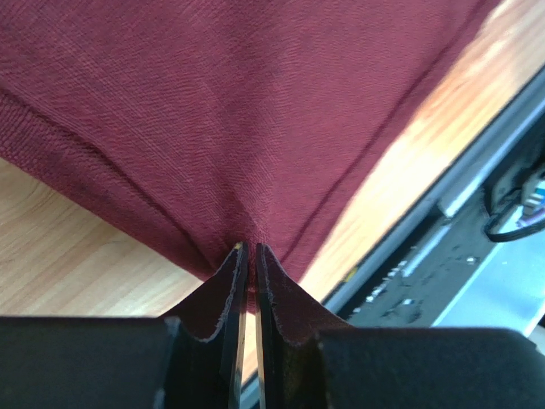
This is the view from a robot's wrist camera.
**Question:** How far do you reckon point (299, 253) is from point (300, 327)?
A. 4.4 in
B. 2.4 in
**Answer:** A

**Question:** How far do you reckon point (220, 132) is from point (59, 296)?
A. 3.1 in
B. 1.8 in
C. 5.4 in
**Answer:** A

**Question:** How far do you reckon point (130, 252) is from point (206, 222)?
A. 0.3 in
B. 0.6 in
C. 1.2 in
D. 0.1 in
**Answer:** C

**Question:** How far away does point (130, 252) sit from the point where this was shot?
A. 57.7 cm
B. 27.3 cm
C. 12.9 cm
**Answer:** C

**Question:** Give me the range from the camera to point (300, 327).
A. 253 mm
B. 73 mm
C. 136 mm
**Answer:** B

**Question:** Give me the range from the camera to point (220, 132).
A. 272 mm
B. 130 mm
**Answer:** B

